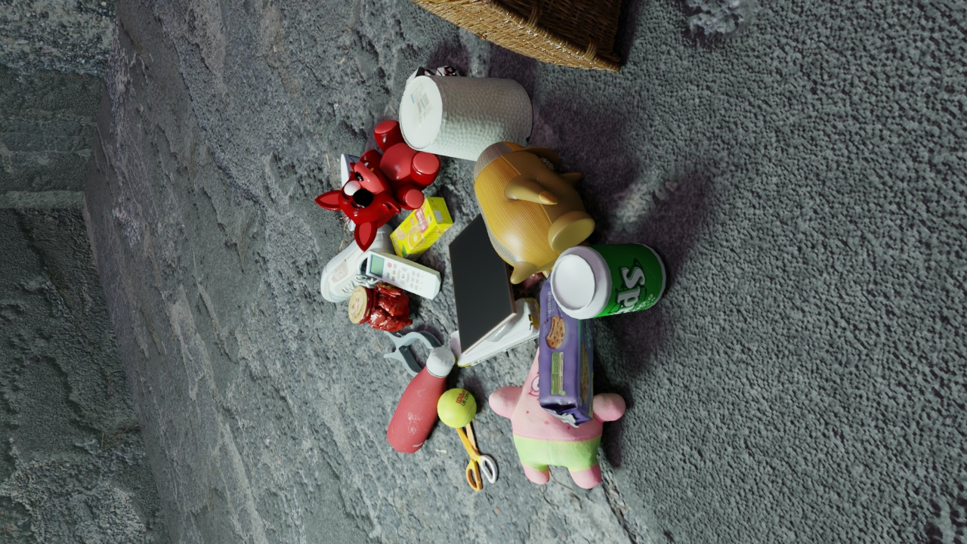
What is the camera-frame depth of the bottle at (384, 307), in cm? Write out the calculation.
Edges: (348, 308), (409, 308)
Physical size across the view ≈ 11.2 cm
Apparent size = 409 - 348 = 61 px
Focal length ≈ 690 px
Distance from the camera = focal length * physical size / apparent size = 690 * 11.2 / 61 = 126.7 cm
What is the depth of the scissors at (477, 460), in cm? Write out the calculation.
Edges: (464, 425), (493, 483)
Physical size across the view ≈ 10.9 cm
Apparent size = sqrt((493 - 464)^2 + (483 - 425)^2) = 65 px
Distance from the camera = focal length * physical size / apparent size = 690 * 10.9 / 65 = 115.7 cm
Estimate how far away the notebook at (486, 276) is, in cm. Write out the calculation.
Edges: (474, 219), (490, 334)
Physical size across the view ≈ 18.4 cm
Apparent size = sqrt((490 - 474)^2 + (334 - 219)^2) = 116 px
Distance from the camera = focal length * physical size / apparent size = 690 * 18.4 / 116 = 109.4 cm
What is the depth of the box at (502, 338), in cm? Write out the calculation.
Edges: (450, 346), (538, 307)
Physical size across the view ≈ 15.4 cm
Apparent size = sqrt((538 - 450)^2 + (346 - 307)^2) = 96 px
Distance from the camera = focal length * physical size / apparent size = 690 * 15.4 / 96 = 110.7 cm
